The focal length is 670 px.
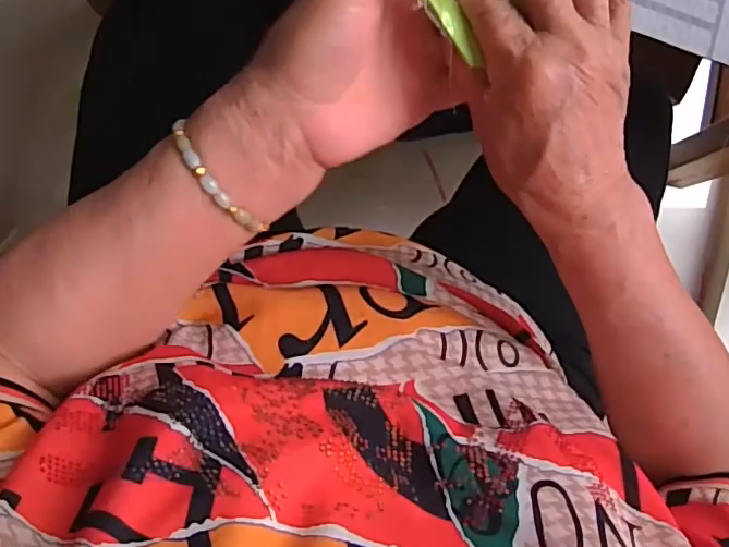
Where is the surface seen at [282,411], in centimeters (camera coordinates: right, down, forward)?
(-3.3, 5.6, 26.4)

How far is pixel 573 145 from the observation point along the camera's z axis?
0.276 m

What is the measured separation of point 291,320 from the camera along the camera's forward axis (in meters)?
0.342

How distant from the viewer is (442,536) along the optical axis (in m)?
0.239

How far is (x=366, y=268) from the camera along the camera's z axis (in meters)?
0.393

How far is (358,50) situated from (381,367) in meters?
0.152

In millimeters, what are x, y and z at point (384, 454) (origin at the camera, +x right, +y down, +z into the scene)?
(8, 75, 269)

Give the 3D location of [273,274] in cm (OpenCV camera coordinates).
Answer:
(-5.3, 0.1, 39.2)

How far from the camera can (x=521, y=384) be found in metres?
0.340

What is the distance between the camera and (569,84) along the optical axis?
26.2cm

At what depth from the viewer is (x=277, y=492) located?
9.03 inches

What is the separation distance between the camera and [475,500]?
0.827 feet

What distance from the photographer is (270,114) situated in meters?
0.275
